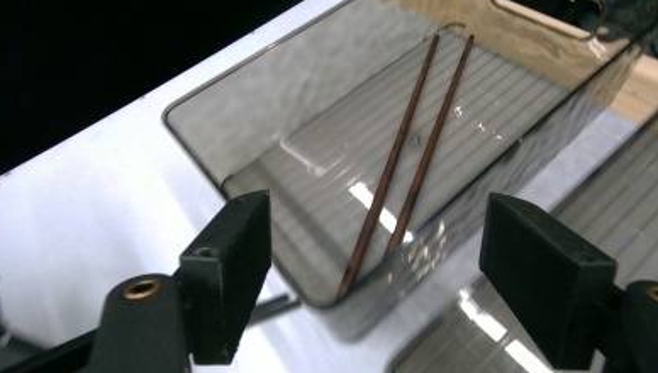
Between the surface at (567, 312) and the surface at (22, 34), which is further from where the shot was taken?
surface at (22, 34)

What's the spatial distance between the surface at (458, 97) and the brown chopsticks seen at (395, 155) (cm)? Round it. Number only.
7

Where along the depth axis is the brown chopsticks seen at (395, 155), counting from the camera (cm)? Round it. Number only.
26

